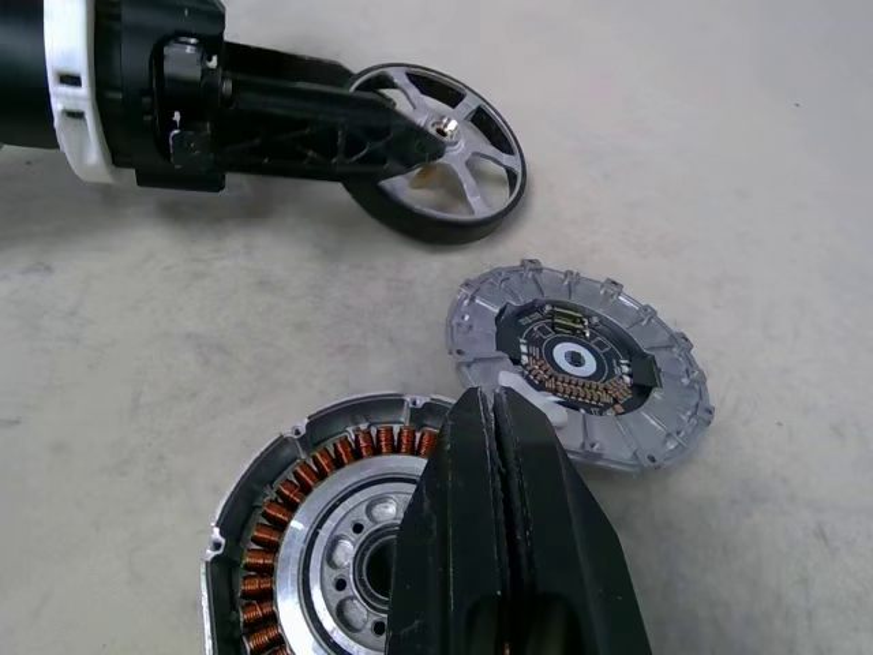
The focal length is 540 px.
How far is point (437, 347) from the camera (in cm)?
17.9
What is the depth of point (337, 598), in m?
0.11
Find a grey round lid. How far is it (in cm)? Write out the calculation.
Position in the image: (589, 354)
Endpoints: (467, 283), (697, 441)
Span in pixels = √((697 - 467)² + (441 - 283)²) = 279 px
Real span ≈ 8.2 cm
Distance = focal length · real span / span in pixels = 540 · 8.2 / 279 = 15.9 cm
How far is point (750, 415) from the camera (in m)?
0.17
